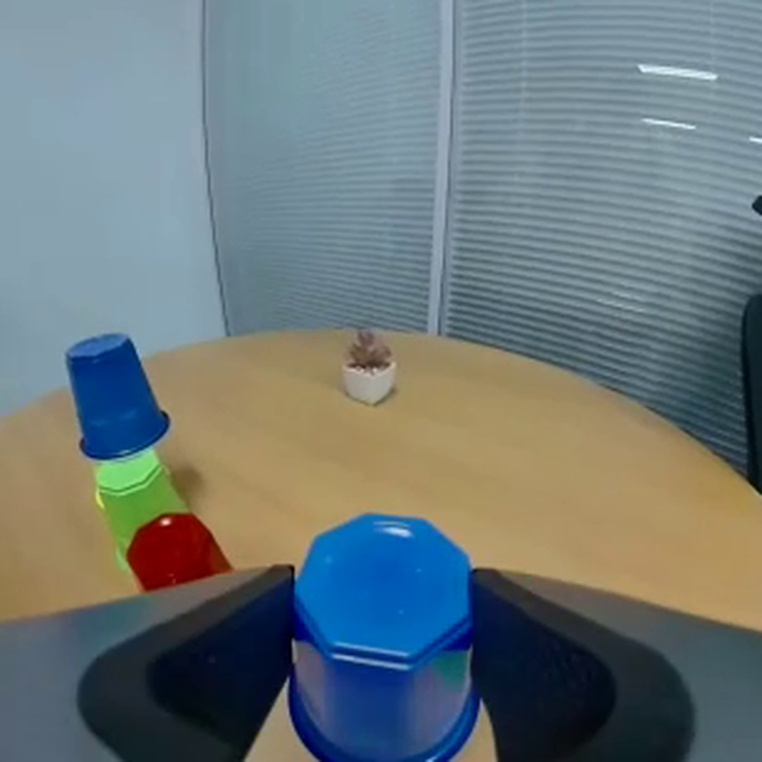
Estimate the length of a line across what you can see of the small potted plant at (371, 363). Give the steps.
Physical span ≈ 8.8 cm
Opposite edges: (362, 402), (379, 335)
Span in the image = √((379 − 362)² + (402 − 335)²) = 69 px
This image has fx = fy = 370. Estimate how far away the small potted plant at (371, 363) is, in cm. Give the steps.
Distance from the camera = focal length × physical span / span in the image = 370 × 8.8 / 69 = 47.2 cm
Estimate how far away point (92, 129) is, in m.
1.055
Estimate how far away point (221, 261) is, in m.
1.550
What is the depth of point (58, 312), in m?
1.228
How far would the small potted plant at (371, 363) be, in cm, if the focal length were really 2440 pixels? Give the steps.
Distance from the camera = focal length × physical span / span in the image = 2440 × 8.8 / 69 = 311.2 cm
